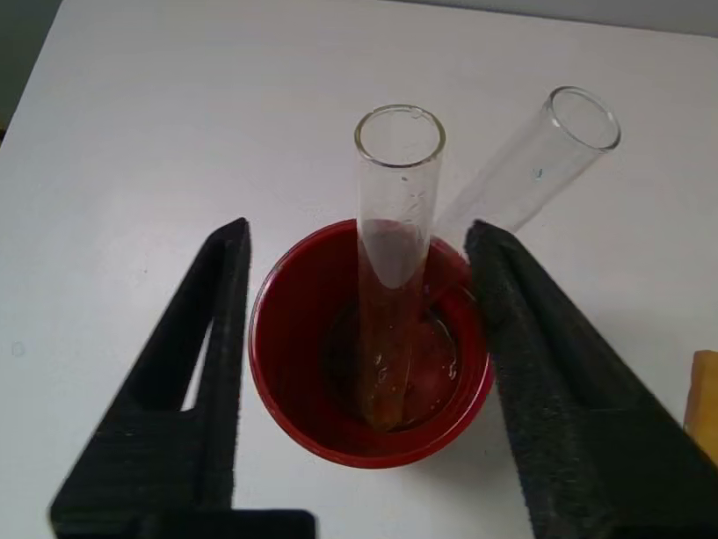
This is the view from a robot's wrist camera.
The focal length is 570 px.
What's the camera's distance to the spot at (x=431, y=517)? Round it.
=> Somewhere near 26 centimeters.
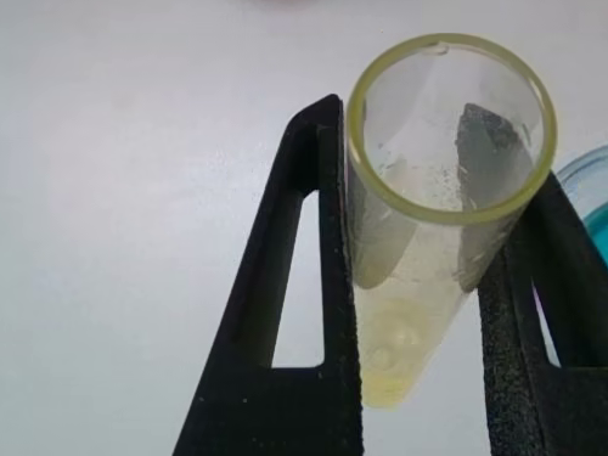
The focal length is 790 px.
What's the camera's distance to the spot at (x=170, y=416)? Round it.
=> Somewhere near 35 centimeters.
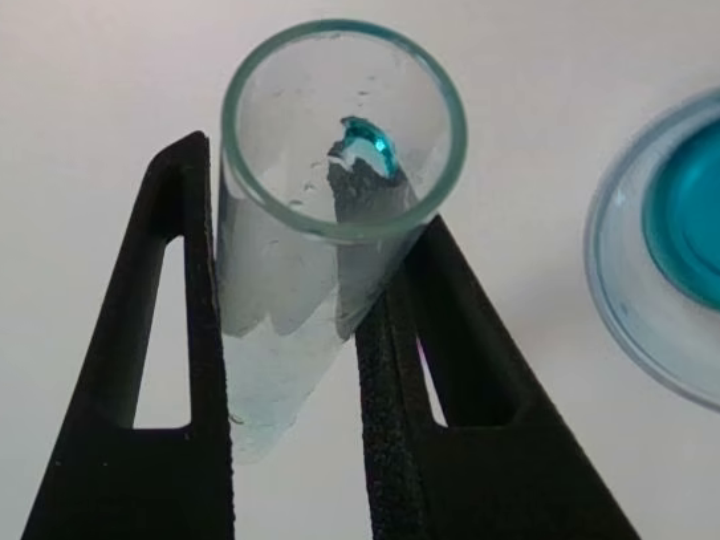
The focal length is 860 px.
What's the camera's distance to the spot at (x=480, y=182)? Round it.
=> Somewhere near 29 centimeters.
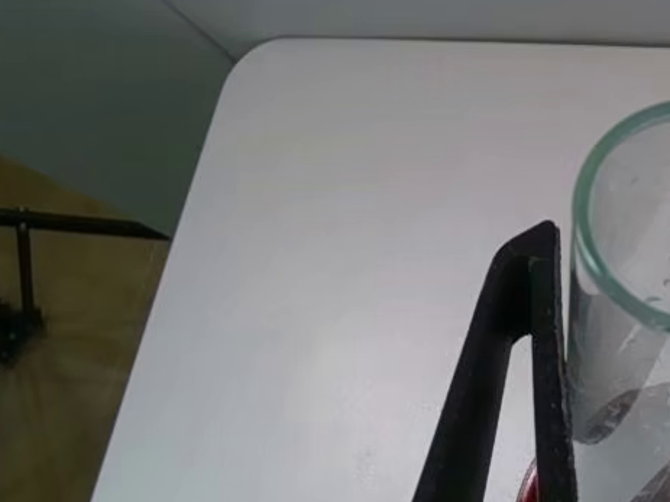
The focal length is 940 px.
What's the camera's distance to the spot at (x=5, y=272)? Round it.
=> Somewhere near 165 centimeters.
